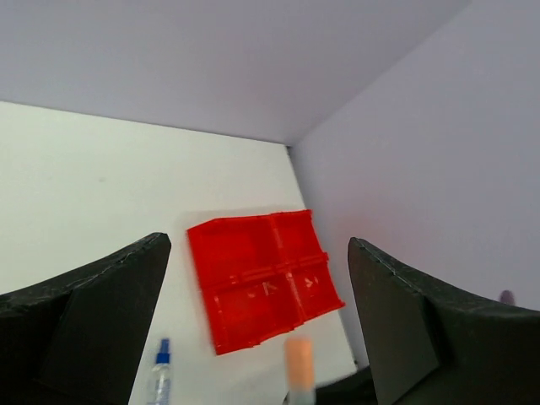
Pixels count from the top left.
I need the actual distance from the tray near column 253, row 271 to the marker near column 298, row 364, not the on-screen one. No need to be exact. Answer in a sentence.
It's about 360 millimetres.
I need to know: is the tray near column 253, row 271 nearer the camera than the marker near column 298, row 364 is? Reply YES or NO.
NO.
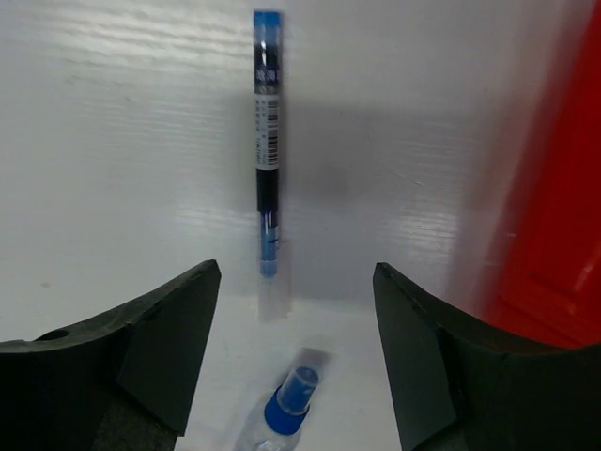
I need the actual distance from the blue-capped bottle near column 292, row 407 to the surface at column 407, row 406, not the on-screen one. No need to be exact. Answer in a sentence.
It's about 120 millimetres.
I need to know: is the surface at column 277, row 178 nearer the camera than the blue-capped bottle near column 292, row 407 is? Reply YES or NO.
YES.
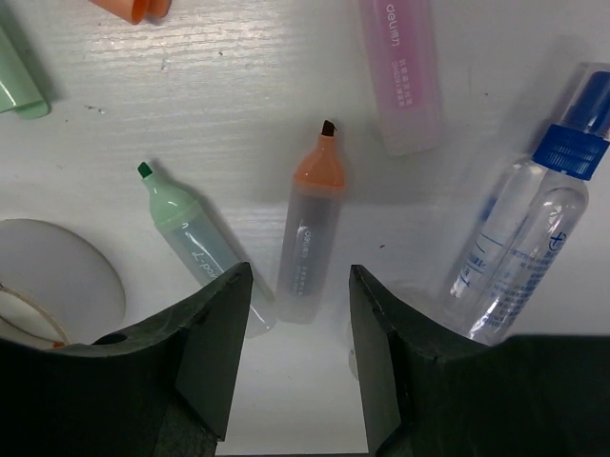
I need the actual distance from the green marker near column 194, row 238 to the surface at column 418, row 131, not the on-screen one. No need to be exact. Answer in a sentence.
It's about 113 millimetres.
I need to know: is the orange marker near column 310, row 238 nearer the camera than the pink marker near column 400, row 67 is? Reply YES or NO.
NO.
